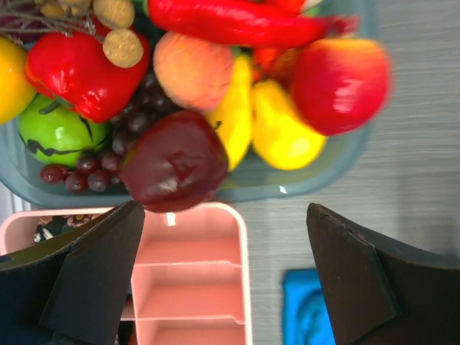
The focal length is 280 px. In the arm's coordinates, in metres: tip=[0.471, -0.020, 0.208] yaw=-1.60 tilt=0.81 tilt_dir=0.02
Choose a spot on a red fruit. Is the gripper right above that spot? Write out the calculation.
Red fruit: pixel (173, 170)
Spot straight below the gripper: (231, 184)
Error right in the image ≈ -0.041 m
Error up in the image ≈ 0.017 m
Image right, in the arm's axes = (cos(yaw), sin(yaw)) = (cos(-1.60), sin(-1.60)) = (-0.029, -1.000)
Image up, in the arm's axes = (-sin(yaw), cos(yaw)) = (1.000, -0.029)
Move = error right * image right + error up * image up = -0.041 * (-0.029, -1.000) + 0.017 * (1.000, -0.029) = (0.018, 0.041) m
Target = tip + move = (0.471, -0.020) + (0.018, 0.041) = (0.489, 0.021) m
Length of the move = sqrt(0.018^2 + 0.041^2) = 0.045 m
Lined up (within 0.02 m)? 0.045 >= 0.02, so no
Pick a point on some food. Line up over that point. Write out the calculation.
Food: pixel (192, 67)
Spot straight below the gripper: (231, 184)
Error right in the image ≈ -0.028 m
Error up in the image ≈ 0.091 m
Image right, in the arm's axes = (cos(yaw), sin(yaw)) = (cos(-1.60), sin(-1.60)) = (-0.029, -1.000)
Image up, in the arm's axes = (-sin(yaw), cos(yaw)) = (1.000, -0.029)
Move = error right * image right + error up * image up = -0.028 * (-0.029, -1.000) + 0.091 * (1.000, -0.029) = (0.092, 0.025) m
Target = tip + move = (0.471, -0.020) + (0.092, 0.025) = (0.563, 0.005) m
Length of the move = sqrt(0.092^2 + 0.025^2) = 0.095 m
Lined up to begin with (within 0.02 m)? 0.095 >= 0.02, so no
